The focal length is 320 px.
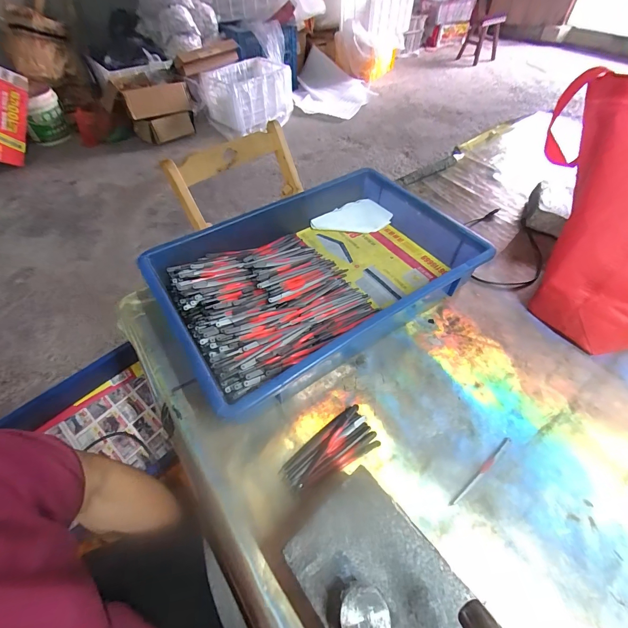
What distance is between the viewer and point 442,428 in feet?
1.238

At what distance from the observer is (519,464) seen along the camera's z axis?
35.1 cm

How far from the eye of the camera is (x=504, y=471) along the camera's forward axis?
0.346 m

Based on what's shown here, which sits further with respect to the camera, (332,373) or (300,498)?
(332,373)

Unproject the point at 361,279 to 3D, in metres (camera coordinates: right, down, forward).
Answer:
(0.075, -0.055, 0.520)

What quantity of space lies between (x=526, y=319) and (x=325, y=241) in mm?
338

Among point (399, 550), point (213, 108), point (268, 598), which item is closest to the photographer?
point (399, 550)

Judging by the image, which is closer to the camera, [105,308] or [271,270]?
[271,270]

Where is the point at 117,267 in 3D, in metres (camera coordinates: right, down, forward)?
(-0.829, -0.197, 1.364)

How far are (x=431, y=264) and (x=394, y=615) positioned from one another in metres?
0.445

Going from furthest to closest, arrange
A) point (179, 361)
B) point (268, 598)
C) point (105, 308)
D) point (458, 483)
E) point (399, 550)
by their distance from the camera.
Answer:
point (105, 308) → point (179, 361) → point (458, 483) → point (268, 598) → point (399, 550)

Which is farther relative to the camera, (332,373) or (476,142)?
(476,142)

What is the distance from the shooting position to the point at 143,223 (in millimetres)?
1555

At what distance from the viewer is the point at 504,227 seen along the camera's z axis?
61.3cm

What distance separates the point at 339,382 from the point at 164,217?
58.38 inches

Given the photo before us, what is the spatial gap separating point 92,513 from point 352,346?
0.382 m

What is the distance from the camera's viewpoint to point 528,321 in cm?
47.5

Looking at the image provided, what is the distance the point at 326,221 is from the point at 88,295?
1168 mm

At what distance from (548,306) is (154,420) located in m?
0.743

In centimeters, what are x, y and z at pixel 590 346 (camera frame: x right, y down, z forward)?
(36.8, 4.4, 43.2)

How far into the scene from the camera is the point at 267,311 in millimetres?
433

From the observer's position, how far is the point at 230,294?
44.0cm

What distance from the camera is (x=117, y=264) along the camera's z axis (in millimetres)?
1377
